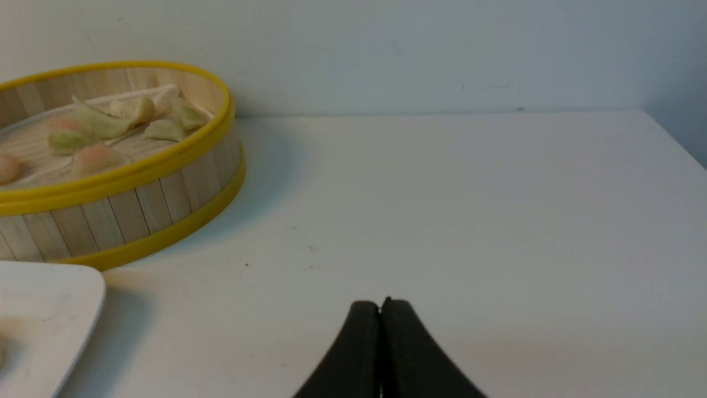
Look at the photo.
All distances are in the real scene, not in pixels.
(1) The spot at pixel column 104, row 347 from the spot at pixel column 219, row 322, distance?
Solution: Estimated: 6.9cm.
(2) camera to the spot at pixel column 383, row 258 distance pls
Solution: Depth: 36.4cm.
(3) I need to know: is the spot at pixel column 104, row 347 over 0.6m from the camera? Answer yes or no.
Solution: no
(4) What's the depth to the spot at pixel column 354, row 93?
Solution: About 56.1cm.
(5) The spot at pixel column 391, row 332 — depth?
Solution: Looks like 9.8cm.
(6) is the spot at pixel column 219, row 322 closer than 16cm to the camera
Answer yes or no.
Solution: no
